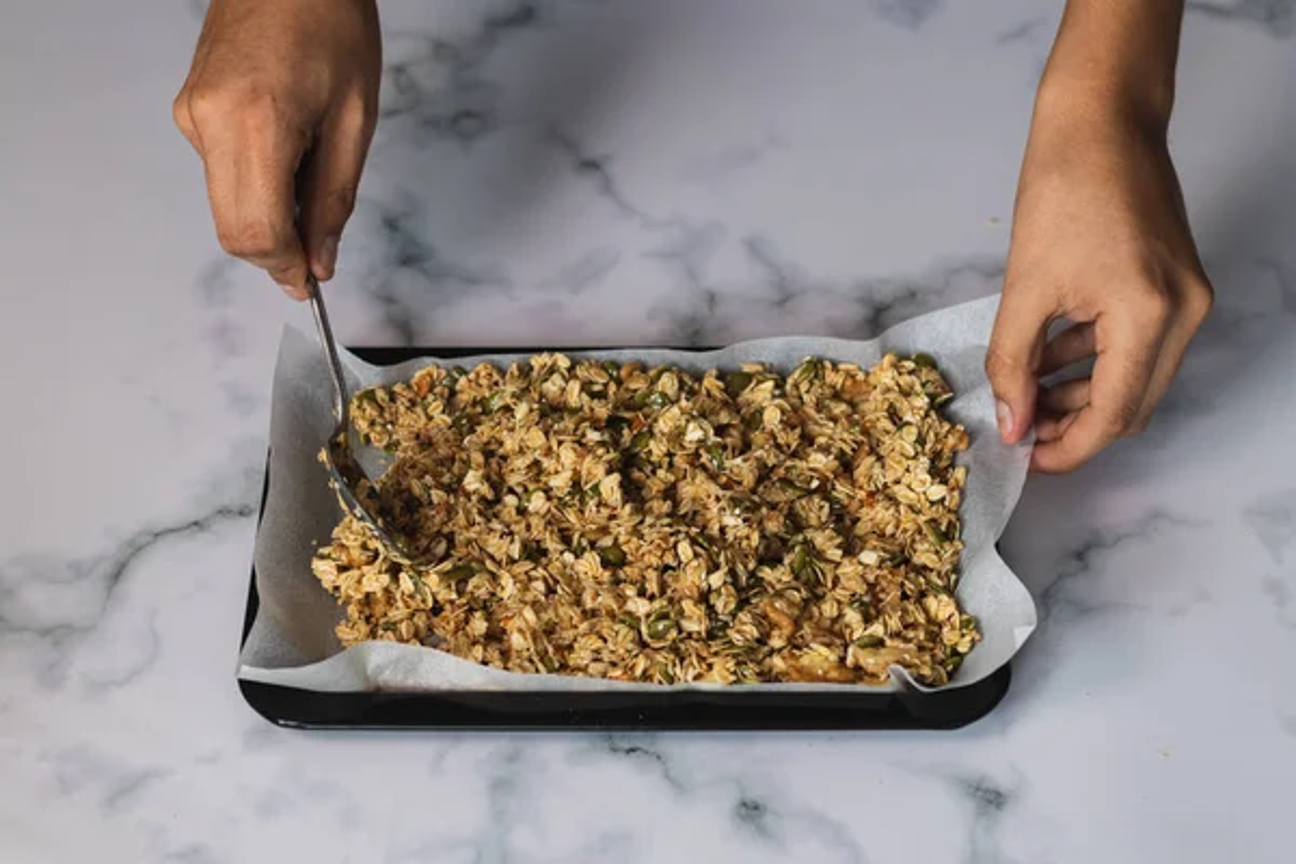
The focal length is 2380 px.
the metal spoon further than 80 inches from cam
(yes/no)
No
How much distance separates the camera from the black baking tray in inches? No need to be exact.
33 inches
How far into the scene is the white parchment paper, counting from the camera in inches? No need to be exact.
33 inches
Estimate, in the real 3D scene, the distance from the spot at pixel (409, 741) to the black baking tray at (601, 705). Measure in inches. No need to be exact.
3 inches
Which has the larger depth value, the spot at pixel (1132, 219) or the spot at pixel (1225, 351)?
The spot at pixel (1225, 351)
